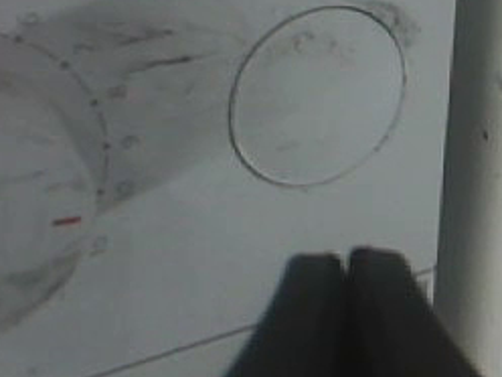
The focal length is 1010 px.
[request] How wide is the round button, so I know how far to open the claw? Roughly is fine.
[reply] It measures about 36mm.
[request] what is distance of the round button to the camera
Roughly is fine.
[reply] The camera is 184mm from the round button.
